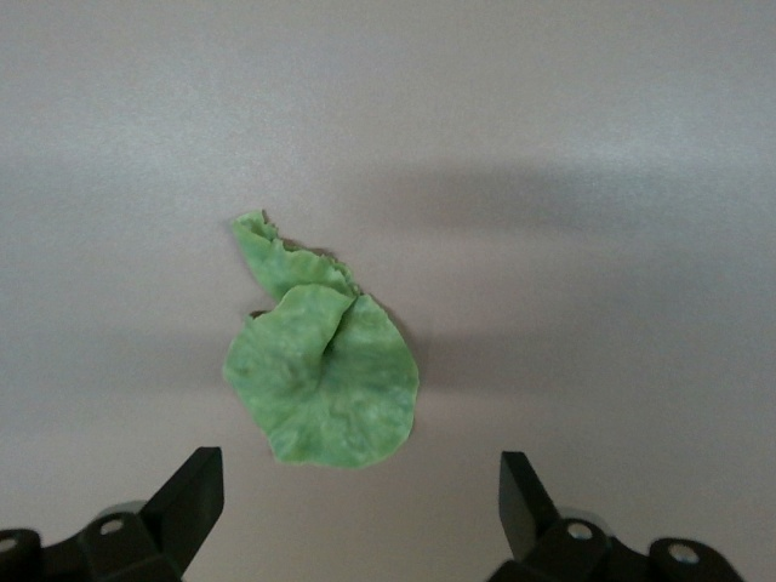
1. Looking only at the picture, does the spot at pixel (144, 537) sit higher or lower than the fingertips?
Lower
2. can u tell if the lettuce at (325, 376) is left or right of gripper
Left
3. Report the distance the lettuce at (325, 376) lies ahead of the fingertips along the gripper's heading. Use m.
Around 0.095 metres
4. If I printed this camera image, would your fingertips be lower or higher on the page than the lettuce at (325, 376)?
Lower
